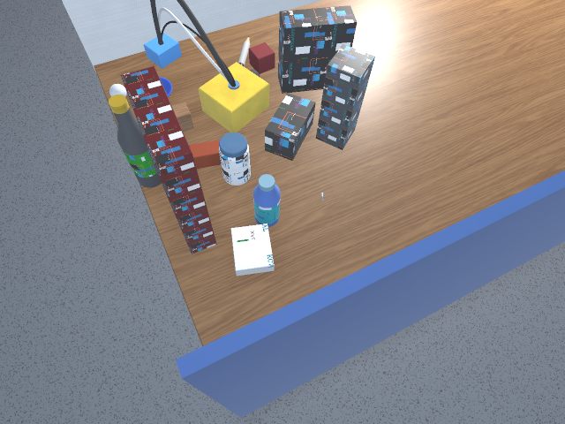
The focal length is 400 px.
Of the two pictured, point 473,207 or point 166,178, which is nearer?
point 166,178

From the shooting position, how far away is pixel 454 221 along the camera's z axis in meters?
0.857

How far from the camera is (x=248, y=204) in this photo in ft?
2.828

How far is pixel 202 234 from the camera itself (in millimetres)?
753

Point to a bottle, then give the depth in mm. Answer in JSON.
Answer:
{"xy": [267, 200], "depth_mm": 750}

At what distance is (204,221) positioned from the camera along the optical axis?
0.716 m

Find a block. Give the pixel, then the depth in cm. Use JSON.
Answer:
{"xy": [261, 57], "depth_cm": 101.9}

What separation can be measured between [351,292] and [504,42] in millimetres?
1076

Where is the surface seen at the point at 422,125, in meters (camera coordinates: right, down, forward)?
(0.347, -0.214, 0.988)

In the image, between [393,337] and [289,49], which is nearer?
[289,49]

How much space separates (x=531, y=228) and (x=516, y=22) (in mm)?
810

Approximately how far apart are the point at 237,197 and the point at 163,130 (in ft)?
1.056

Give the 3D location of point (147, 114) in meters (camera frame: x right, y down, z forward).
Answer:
(-0.197, -0.142, 0.581)

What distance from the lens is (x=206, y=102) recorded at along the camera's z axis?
94.1 cm

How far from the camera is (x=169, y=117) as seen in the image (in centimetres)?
57.9

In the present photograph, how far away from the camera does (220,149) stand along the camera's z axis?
798 mm

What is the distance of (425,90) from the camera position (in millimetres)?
1049

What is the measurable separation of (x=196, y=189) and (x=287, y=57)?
0.470 metres

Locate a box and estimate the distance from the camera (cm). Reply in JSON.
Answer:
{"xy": [311, 44], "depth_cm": 91.1}

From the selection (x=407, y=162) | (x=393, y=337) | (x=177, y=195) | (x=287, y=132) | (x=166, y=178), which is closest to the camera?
(x=166, y=178)
